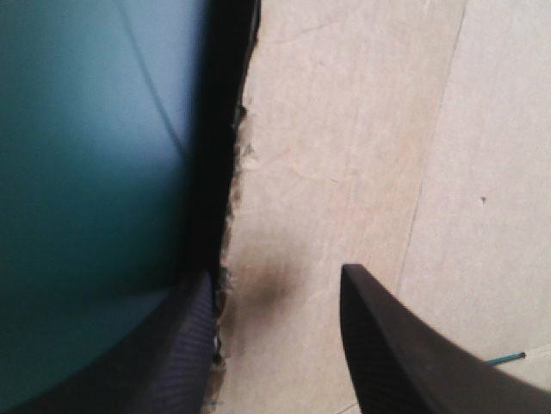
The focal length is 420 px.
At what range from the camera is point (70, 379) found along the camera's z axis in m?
0.070

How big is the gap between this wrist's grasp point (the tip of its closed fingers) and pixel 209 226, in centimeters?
2.8

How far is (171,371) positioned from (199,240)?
50mm

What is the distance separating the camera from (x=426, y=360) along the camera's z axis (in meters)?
0.071

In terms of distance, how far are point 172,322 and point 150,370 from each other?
17 millimetres

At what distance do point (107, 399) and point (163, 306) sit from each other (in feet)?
0.106

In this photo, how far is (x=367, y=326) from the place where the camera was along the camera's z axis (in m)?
0.092

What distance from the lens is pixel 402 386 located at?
2.69 inches

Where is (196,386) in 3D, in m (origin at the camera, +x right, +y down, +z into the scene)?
(-0.017, 0.045, 0.097)

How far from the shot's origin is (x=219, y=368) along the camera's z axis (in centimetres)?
12.8

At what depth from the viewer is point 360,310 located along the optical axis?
97 mm

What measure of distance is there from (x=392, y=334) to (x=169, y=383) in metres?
0.042

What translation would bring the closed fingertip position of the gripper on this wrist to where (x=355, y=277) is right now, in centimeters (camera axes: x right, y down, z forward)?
(1.9, -0.9, -1.4)

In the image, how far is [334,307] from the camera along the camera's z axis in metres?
0.147

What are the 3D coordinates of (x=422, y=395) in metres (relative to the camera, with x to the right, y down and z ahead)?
(0.021, 0.030, 0.061)

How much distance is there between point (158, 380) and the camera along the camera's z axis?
70mm

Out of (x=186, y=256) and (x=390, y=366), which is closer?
(x=390, y=366)

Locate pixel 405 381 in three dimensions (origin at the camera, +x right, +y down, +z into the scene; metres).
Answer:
(0.021, 0.030, 0.066)

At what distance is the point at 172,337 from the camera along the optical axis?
8.2cm

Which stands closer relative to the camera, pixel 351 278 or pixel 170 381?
pixel 170 381

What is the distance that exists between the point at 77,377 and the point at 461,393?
0.059 metres

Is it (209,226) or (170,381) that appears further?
(209,226)
